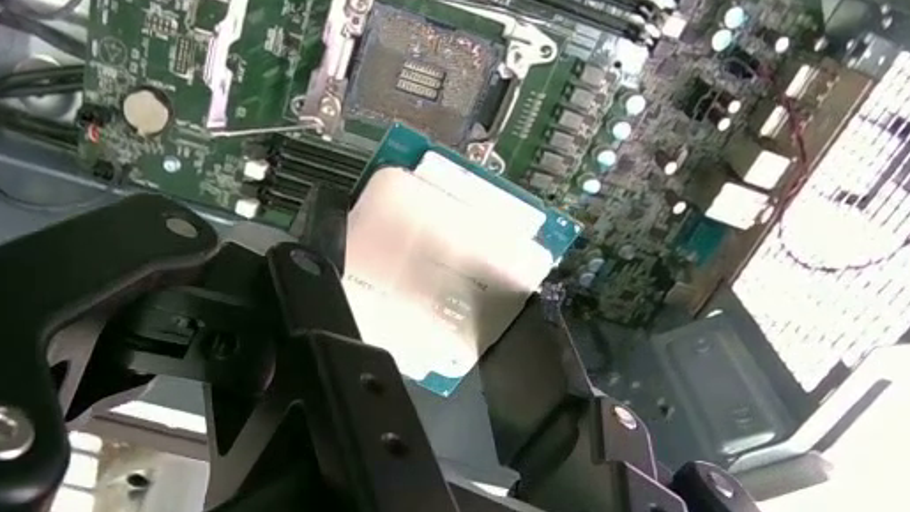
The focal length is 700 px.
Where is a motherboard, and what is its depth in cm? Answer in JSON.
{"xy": [589, 45], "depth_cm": 29.6}
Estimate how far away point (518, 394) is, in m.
0.14
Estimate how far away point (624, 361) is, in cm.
33.9
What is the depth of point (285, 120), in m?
0.32
